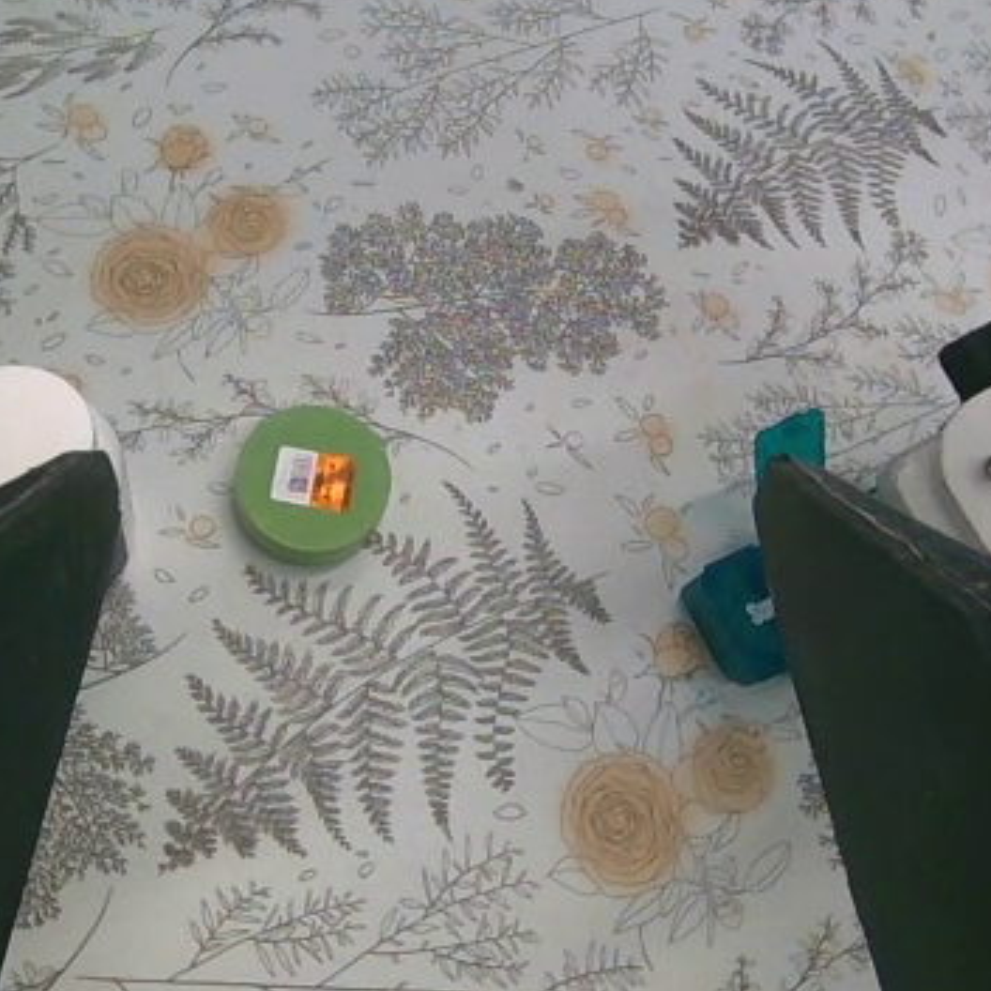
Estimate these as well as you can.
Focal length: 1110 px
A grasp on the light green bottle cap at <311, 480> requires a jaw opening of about 48 millimeters.
